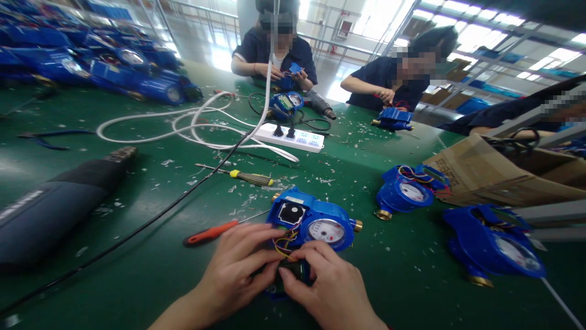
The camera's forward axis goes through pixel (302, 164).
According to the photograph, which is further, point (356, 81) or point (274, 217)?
point (356, 81)

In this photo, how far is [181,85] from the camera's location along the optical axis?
0.503 m

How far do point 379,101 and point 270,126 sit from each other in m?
0.969

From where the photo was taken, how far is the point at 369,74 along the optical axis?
78.6cm

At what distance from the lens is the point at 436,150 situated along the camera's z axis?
2.261 feet

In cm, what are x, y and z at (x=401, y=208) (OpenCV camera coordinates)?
(22.2, 13.3, 31.9)

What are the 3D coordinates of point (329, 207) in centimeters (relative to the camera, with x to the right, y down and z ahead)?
(4.7, 10.3, 25.0)

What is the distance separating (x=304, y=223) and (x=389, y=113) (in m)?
0.748

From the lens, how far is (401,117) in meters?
0.663

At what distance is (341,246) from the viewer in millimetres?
220

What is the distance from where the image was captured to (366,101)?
1009 millimetres

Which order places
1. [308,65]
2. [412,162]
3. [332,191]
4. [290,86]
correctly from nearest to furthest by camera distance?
1. [332,191]
2. [412,162]
3. [290,86]
4. [308,65]

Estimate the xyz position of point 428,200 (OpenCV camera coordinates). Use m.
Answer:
(0.268, 0.104, 0.303)

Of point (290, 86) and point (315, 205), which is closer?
point (315, 205)

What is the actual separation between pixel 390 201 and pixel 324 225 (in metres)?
0.194

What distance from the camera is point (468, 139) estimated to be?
1.392ft

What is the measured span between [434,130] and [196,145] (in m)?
1.245

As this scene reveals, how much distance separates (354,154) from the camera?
52.5 centimetres

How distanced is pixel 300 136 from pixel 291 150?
0.076 m

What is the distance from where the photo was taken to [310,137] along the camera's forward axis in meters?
0.494

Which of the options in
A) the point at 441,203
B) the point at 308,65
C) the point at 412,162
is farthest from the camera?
the point at 308,65

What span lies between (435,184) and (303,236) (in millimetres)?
325
